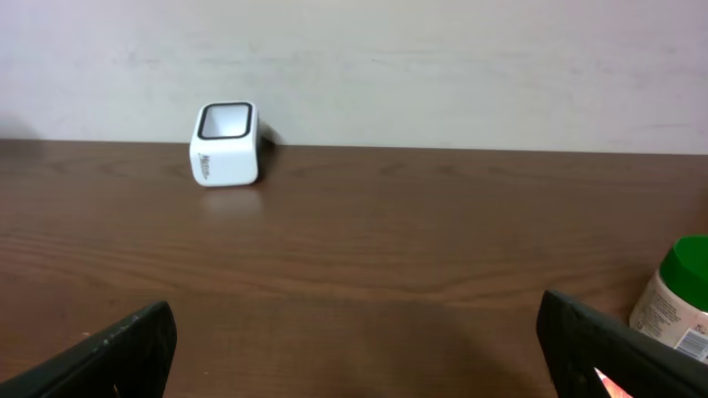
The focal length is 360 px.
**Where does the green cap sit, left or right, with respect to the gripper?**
Right.

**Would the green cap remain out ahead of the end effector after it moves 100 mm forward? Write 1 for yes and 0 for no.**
1

